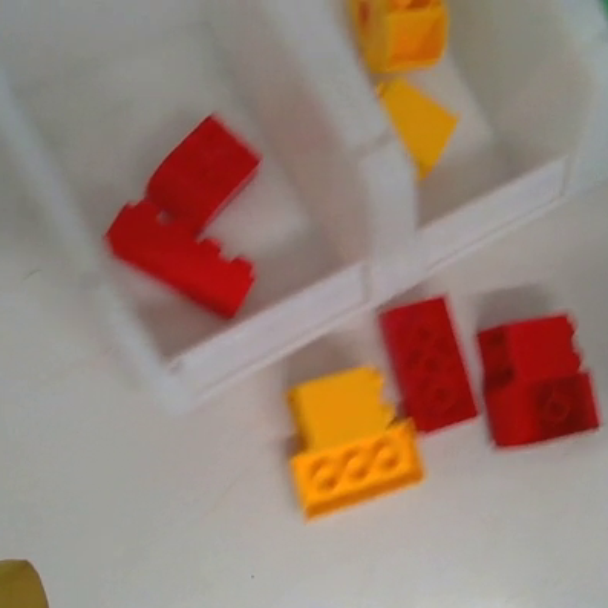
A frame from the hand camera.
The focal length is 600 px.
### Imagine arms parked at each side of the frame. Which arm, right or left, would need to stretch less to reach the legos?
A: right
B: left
A

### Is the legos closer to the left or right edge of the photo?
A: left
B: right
B

